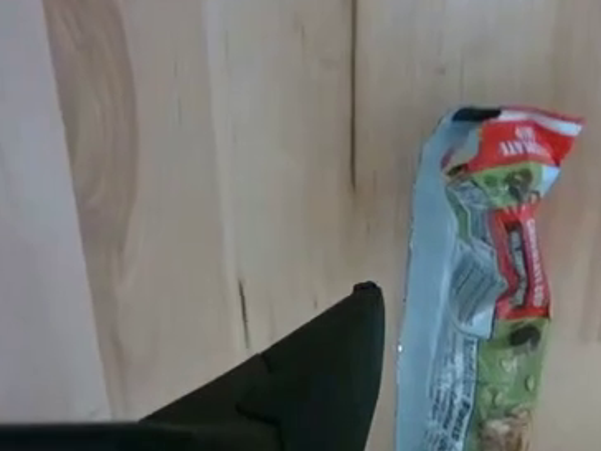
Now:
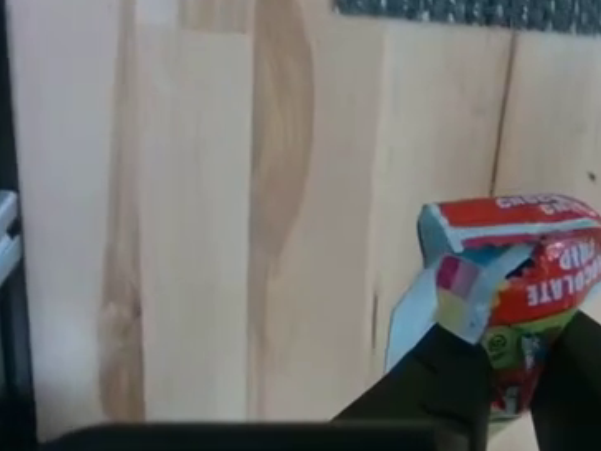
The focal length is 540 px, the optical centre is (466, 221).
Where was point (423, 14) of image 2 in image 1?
out of view
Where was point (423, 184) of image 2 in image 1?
[276, 155]
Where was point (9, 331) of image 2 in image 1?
out of view
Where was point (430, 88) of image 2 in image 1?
[265, 38]
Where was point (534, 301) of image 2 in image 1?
moved
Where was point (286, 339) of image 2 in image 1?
[146, 347]
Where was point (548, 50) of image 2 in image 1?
out of view
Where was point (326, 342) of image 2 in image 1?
[192, 345]
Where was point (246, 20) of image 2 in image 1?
out of view
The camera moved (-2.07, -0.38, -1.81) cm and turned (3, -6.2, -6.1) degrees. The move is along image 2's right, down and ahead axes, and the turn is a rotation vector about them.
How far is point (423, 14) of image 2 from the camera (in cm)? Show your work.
Match in image 1: out of view, so can't triangulate
Estimated depth ≈ 15.9 cm
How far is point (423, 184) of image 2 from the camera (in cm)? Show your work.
Match in image 1: (276, 155)
Lens distortion: small
Without the rotation = (276, 155) rotated by (-3, 6.2, 6.1) degrees = (347, 169)
Shift in x = 347 - 423 = -76 px
Pixels from centre = 347 - 466 = -119 px
Depth = (focal length · move right - pixels from centre · move ahead) / shift = (540 · (-2.07) - (-119) · (-1.81)) / (-76) = (-1117.8 - 215.39) / (-76) = -1333.19 / (-76) = 17.5 cm
